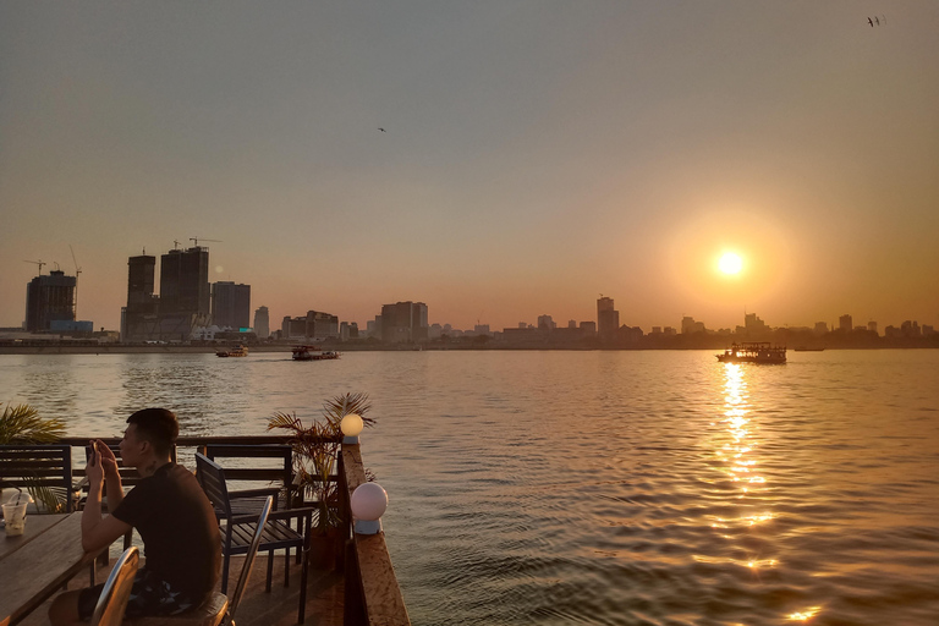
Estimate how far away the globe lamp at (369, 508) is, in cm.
312.0
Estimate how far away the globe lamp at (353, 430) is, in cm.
555.1
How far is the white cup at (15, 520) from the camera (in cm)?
351.8
